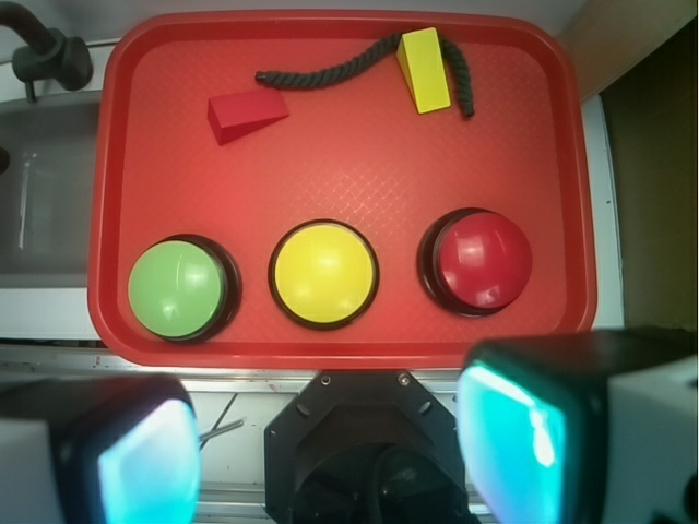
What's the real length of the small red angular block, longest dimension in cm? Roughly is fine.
7 cm.

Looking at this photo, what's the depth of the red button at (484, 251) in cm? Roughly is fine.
27 cm.

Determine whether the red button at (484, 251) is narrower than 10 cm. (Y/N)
Y.

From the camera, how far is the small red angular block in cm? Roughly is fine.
30 cm.

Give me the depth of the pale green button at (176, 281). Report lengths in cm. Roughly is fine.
25 cm.

